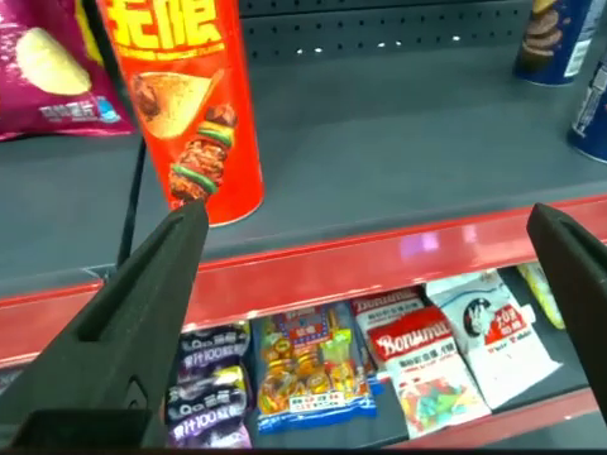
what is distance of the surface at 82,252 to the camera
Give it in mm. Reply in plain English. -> The distance from the camera to the surface at 82,252 is 260 millimeters.
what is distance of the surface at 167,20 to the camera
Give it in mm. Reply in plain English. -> The distance from the camera to the surface at 167,20 is 196 millimeters.
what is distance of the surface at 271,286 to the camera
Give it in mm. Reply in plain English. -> The distance from the camera to the surface at 271,286 is 254 millimeters.
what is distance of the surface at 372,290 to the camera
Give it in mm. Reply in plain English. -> The distance from the camera to the surface at 372,290 is 266 millimeters.
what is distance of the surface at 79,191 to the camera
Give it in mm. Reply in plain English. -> The distance from the camera to the surface at 79,191 is 312 millimeters.
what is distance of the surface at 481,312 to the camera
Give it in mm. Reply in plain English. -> The distance from the camera to the surface at 481,312 is 634 millimeters.
